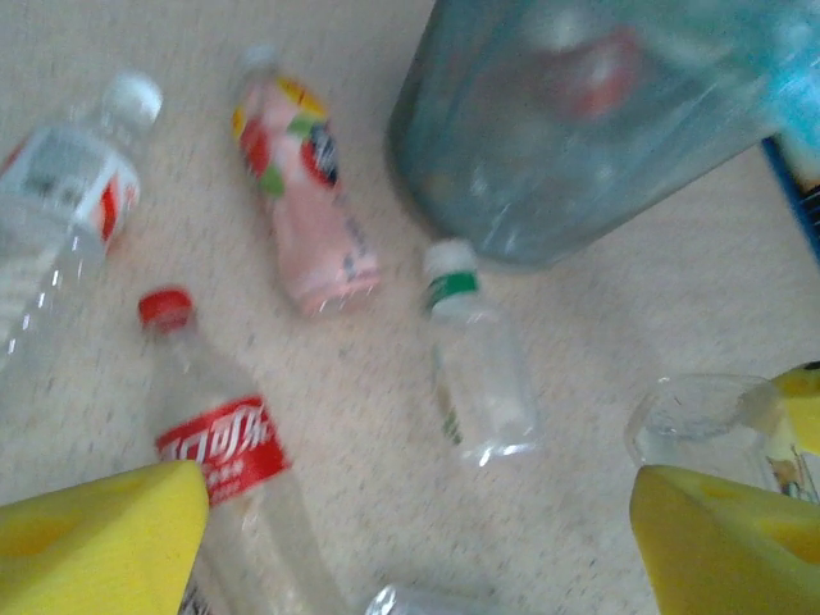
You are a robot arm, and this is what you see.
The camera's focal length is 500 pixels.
The side offset from the fingertips to the red-labelled bottle at <224, 442> works out to 9.9 cm to the left.
Along the gripper's own axes, the bin at <577, 128> is offset from the fingertips by 9.0 cm to the right, 3.5 cm up and 23.2 cm forward.
The fingertips would draw even with the red-labelled bottle at <224, 442> after a forward move of 12.6 cm.
